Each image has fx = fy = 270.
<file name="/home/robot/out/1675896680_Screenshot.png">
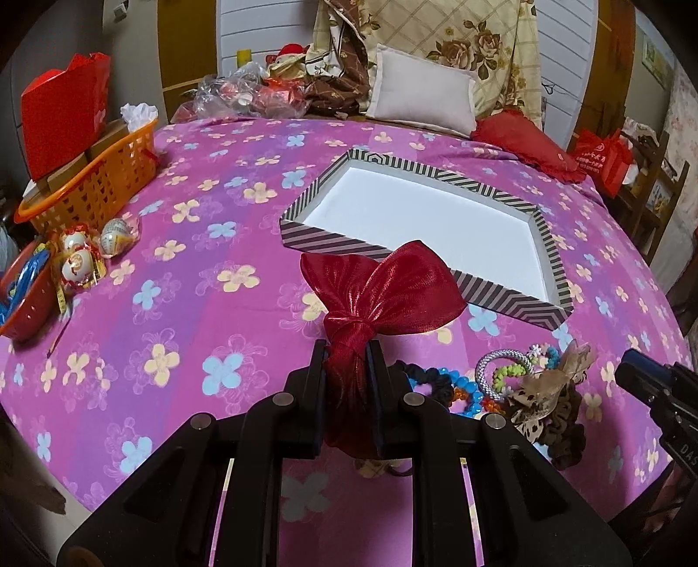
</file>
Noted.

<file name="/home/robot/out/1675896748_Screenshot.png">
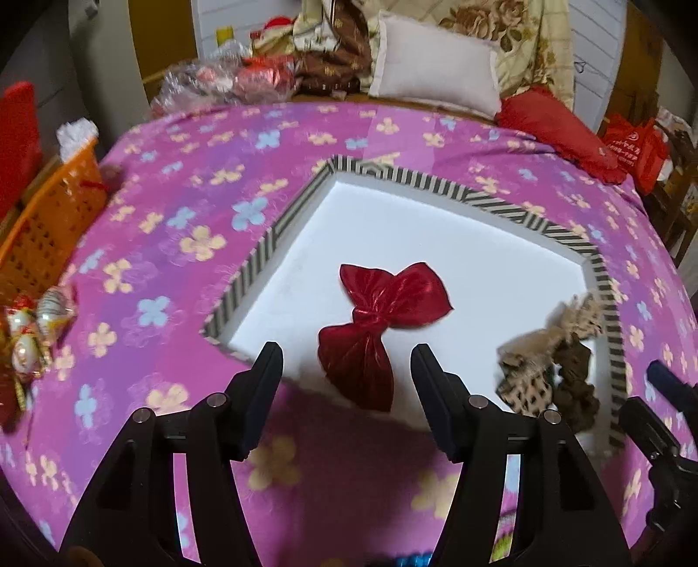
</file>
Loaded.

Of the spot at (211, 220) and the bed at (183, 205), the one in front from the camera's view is the spot at (211, 220).
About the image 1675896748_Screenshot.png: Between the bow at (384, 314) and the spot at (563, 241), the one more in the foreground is the bow at (384, 314).
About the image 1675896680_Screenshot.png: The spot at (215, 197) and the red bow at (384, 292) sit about 31.3 centimeters from each other.
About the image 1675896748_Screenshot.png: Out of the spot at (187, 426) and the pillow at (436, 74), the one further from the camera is the pillow at (436, 74).
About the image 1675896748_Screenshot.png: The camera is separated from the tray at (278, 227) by 20.9 centimeters.
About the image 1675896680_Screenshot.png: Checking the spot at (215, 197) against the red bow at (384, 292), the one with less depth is the red bow at (384, 292).
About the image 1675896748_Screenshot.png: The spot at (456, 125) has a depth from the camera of 42.2 centimeters.
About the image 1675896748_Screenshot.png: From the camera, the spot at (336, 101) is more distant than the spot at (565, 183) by 25.2 centimeters.
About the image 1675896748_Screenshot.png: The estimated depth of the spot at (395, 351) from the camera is 18.3 centimeters.
